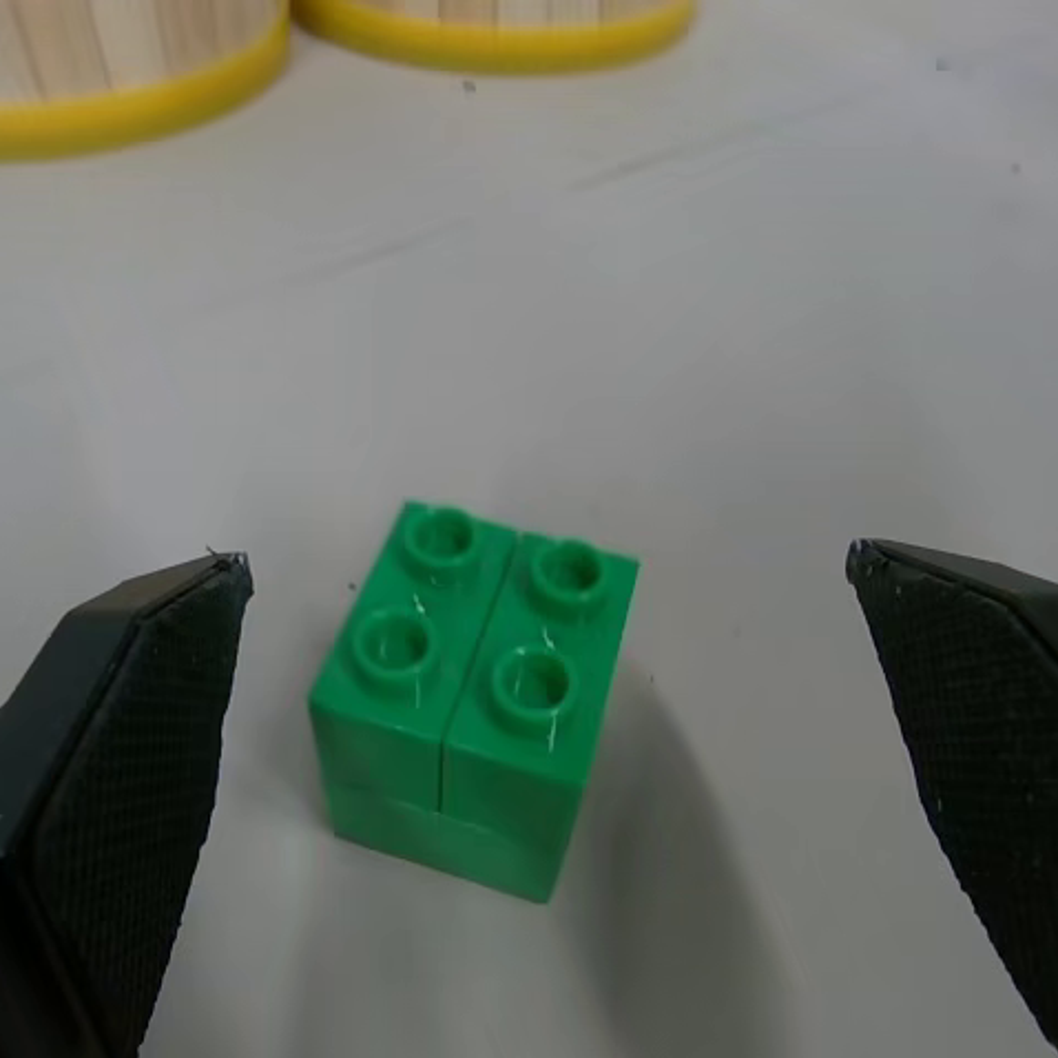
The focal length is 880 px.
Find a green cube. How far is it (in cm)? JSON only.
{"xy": [384, 696], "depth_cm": 9.7}
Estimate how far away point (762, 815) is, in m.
0.122
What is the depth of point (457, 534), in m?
0.112
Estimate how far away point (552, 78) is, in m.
0.289
